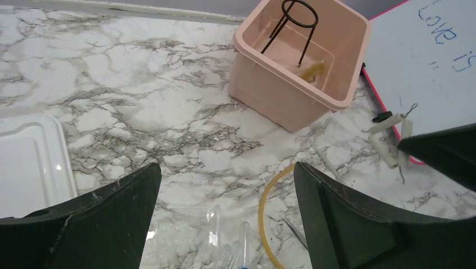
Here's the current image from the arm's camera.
distance from fingertips to the tan rubber tube at pixel [263, 201]? Use a full sentence.
Answer: The straight-line distance between the gripper tips and the tan rubber tube at pixel [263, 201] is 29.0 cm.
